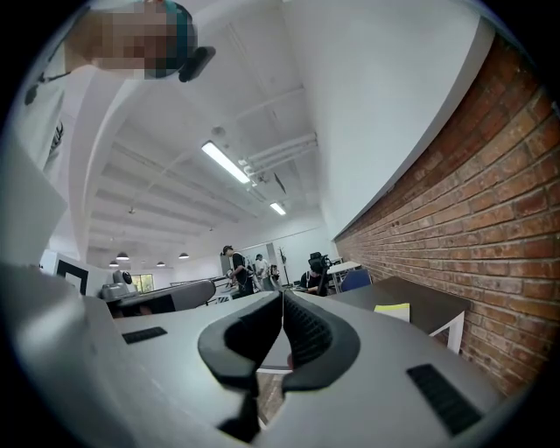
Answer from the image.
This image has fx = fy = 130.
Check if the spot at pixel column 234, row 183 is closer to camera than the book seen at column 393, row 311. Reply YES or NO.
NO

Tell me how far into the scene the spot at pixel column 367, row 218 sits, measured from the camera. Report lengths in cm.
135.9 centimetres

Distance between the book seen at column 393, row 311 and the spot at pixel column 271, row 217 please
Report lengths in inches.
207.4 inches

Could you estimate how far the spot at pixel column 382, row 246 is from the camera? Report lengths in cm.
111.4 centimetres

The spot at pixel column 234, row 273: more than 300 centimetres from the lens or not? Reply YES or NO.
NO

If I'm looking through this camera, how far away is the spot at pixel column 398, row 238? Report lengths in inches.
32.2 inches

